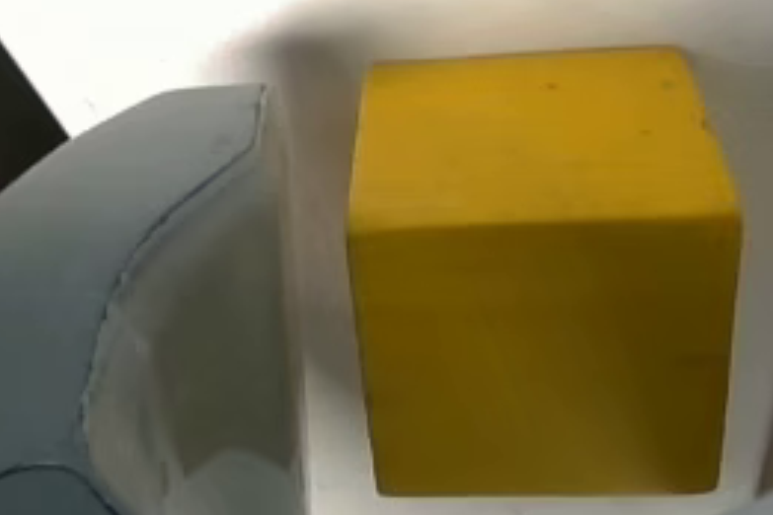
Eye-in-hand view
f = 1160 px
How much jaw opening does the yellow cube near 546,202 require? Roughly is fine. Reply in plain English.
The breadth of the yellow cube near 546,202 is about 37mm.
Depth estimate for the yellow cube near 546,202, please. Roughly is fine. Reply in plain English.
Along the camera's viewing axis, the yellow cube near 546,202 is 116mm out.
